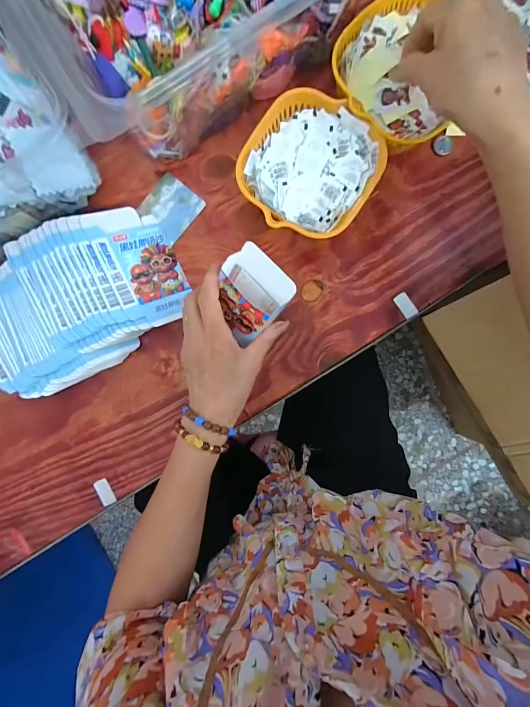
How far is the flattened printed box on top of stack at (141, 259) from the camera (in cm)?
37.8
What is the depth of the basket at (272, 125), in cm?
36.3
